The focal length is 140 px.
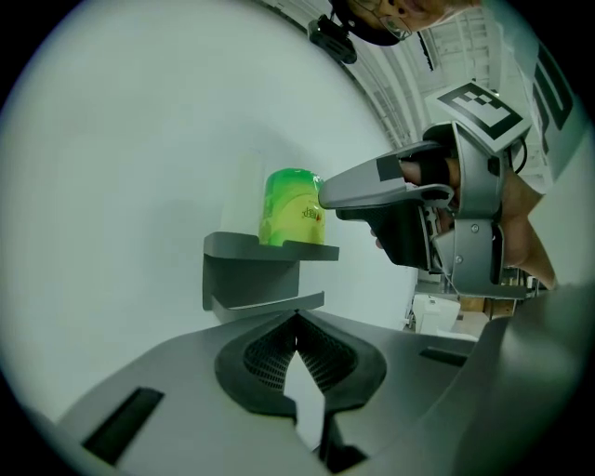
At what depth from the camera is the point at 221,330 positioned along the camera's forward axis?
66 millimetres

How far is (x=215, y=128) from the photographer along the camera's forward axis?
162 millimetres

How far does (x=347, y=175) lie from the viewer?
98 millimetres

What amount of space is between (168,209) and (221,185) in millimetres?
76

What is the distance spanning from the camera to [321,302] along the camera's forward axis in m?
0.19

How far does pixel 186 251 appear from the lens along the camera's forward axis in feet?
0.47

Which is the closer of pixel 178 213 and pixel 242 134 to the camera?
pixel 178 213

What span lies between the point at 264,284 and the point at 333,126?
0.50m

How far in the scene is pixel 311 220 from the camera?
163 millimetres

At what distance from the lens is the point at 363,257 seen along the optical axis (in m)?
0.43

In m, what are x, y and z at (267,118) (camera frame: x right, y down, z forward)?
(-0.058, -0.235, 0.222)

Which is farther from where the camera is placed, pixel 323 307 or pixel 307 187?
pixel 323 307

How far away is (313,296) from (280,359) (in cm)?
10.3

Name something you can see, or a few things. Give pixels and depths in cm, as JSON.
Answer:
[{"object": "shelf", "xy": [264, 248], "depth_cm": 11.6}]

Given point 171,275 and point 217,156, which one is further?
point 217,156

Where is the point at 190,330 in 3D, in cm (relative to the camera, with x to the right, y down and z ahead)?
(-13.6, 11.7, 13.4)

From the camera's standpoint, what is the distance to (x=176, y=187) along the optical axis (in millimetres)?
135

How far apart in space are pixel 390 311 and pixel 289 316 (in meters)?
0.89
